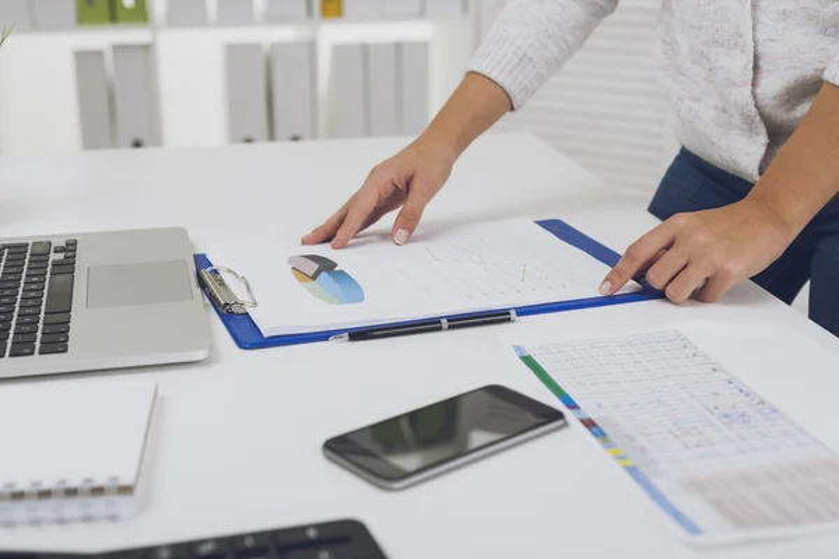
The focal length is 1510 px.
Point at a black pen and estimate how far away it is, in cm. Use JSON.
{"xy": [428, 326], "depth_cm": 104.6}
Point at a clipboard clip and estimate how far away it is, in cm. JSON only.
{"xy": [225, 289], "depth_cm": 110.1}
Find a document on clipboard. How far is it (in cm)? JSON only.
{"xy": [403, 278], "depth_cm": 113.2}
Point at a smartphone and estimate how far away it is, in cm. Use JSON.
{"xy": [441, 435], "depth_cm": 89.6}
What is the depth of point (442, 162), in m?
1.30
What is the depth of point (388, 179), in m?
1.26
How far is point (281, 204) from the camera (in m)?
1.35
